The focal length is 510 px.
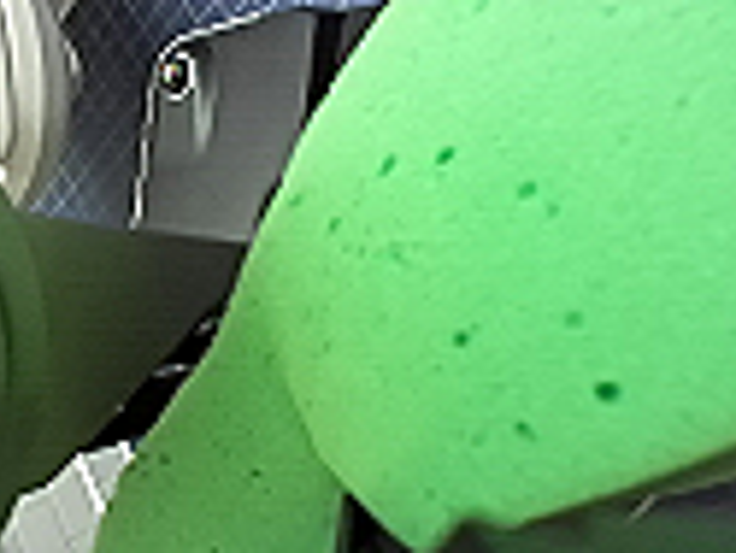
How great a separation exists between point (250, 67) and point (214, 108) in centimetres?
6.1

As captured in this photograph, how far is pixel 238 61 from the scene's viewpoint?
55.4cm

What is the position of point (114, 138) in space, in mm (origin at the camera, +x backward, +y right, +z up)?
(-930, -481, 264)

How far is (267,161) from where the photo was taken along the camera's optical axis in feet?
1.721

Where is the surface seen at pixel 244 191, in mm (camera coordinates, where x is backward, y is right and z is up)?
(-535, -131, 91)

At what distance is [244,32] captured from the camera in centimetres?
55.4

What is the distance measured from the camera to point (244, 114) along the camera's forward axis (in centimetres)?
54.4

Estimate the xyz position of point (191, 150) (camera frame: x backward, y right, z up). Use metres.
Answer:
(-0.574, -0.203, 0.146)

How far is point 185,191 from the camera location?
0.574 m

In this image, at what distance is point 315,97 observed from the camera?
522mm

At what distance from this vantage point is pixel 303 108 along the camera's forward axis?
51.3cm

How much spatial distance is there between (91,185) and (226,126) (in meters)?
0.564

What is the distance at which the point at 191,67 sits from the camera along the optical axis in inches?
22.30

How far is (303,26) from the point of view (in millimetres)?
522
